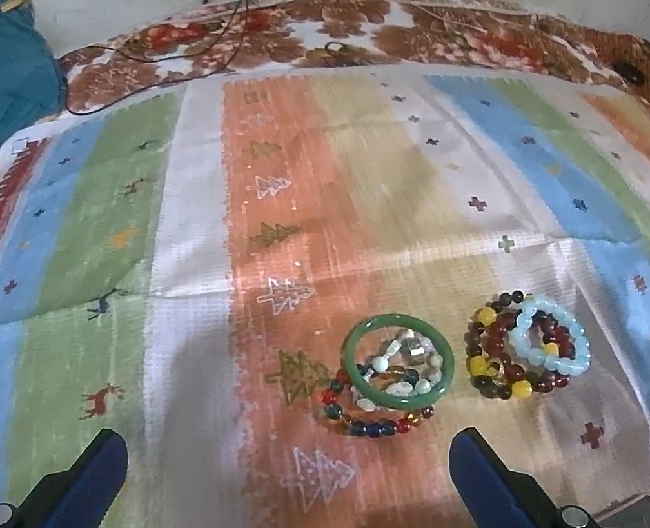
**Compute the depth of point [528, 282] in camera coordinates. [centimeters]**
The camera is 29.9 cm from point [528, 282].

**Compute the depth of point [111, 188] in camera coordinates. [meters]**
Depth: 0.390 m.

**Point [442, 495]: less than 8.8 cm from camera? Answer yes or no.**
no

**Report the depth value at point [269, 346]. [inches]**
10.4 in or so.

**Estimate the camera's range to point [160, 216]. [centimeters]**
I'd estimate 35.2 cm.

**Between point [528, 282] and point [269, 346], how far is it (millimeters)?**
Close to 215 mm.

